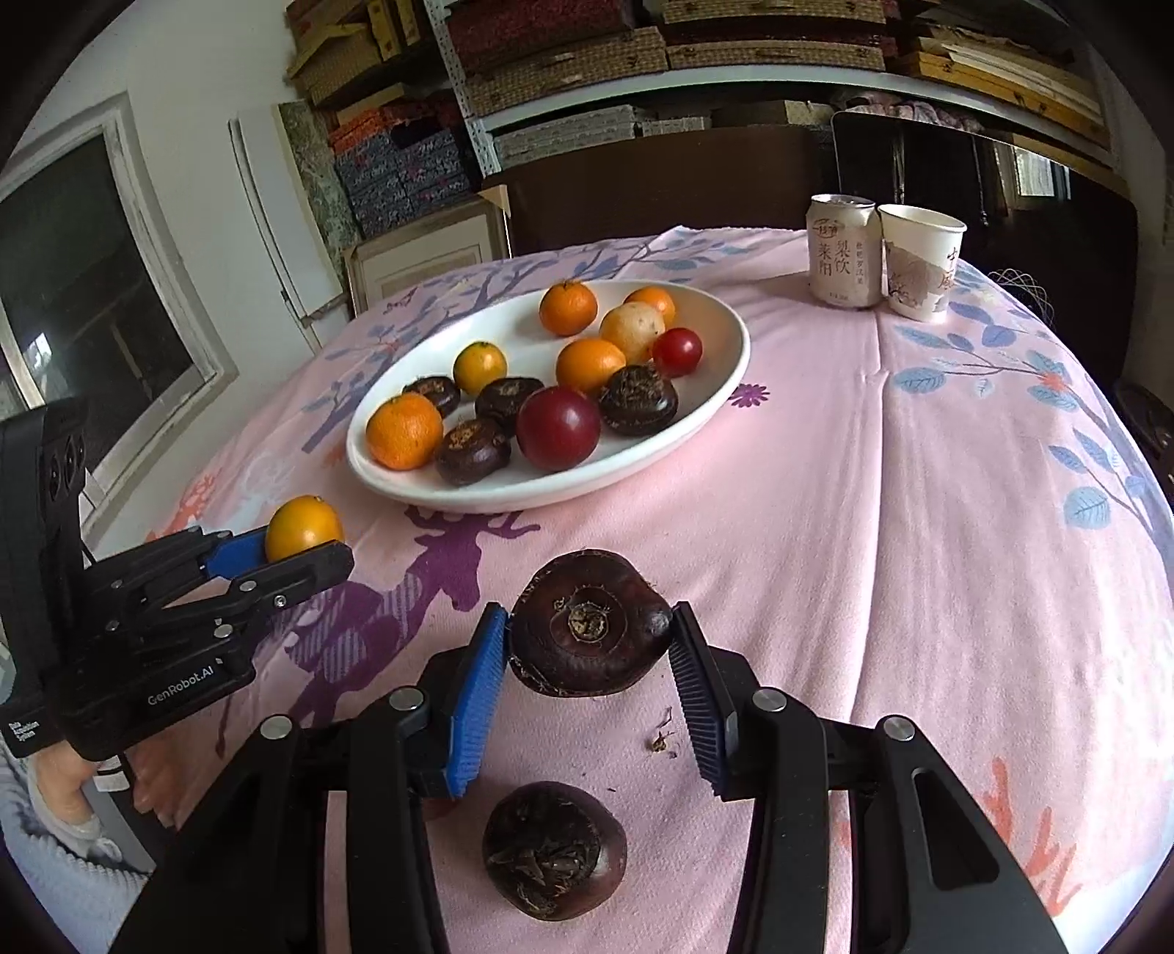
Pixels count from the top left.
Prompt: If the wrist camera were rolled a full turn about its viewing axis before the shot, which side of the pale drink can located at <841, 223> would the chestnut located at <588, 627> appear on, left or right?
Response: left

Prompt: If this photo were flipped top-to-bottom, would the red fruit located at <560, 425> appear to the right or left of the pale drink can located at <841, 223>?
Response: left

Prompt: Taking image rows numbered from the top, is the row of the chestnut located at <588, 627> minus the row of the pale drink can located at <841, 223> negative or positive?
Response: positive

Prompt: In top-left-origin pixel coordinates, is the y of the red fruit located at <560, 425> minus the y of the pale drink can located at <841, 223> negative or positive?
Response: positive

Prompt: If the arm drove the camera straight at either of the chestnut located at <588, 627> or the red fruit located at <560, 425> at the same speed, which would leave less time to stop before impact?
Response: the chestnut

